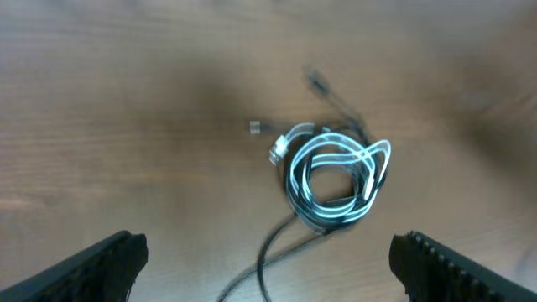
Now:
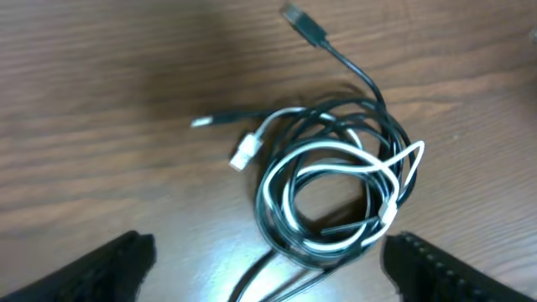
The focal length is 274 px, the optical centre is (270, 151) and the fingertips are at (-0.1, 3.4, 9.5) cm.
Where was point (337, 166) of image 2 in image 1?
[335, 155]
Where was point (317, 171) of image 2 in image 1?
[323, 163]
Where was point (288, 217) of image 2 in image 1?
[306, 189]
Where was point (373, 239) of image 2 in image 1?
[360, 212]
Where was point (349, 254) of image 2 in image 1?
[344, 219]
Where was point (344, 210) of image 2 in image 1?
[340, 195]
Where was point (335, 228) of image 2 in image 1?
[335, 200]
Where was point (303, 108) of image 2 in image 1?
[312, 123]
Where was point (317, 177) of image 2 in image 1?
[323, 169]
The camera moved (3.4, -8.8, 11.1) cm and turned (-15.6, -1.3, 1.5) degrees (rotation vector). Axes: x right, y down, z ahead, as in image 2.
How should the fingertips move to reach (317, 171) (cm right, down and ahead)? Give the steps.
In image 1: (323, 163)
Lens distortion: small
With the camera's turn undone = (323, 163) rotated by (15.6, 1.3, -1.5) degrees = (330, 86)
Shift in y = 86 - 171 = -85 px
Pixels from centre = 86 - 151 = -65 px
Depth = (focal length * move down - pixels from centre * move ahead) / shift = (274 * (-8.8) - (-65) * 11.1) / (-85) = (-2411.2 - (-721.5)) / (-85) = -1689.7 / (-85) = 19.9 cm
Right of the camera = (x - centre x) * depth / focal length = (317 - 270) * 19.9 / 274 = 3.4 cm
Down from the camera = (y - centre y) * depth / focal length = (171 - 151) * 19.9 / 274 = 1.5 cm
From the fingertips = (right, down, depth) - fingertips = (3.4, 1.5, 19.9) - (-0.1, 3.4, 9.5) = (3.5, -1.9, 10.4) cm
Between the fingers? no
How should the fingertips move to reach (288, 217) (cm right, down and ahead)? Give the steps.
In image 1: (306, 189)
Lens distortion: small
With the camera's turn undone = (306, 189) rotated by (15.6, 1.3, -1.5) degrees = (312, 113)
Shift in y = 113 - 217 = -104 px
Pixels from centre = 113 - 151 = -38 px
Depth = (focal length * move down - pixels from centre * move ahead) / shift = (274 * (-8.8) - (-38) * 11.1) / (-104) = (-2411.2 - (-421.8)) / (-104) = -1989.4 / (-104) = 19.1 cm
Right of the camera = (x - centre x) * depth / focal length = (288 - 270) * 19.1 / 274 = 1.3 cm
Down from the camera = (y - centre y) * depth / focal length = (217 - 151) * 19.1 / 274 = 4.6 cm
From the fingertips = (right, down, depth) - fingertips = (1.3, 4.6, 19.1) - (-0.1, 3.4, 9.5) = (1.4, 1.2, 9.6) cm
Between the fingers? no
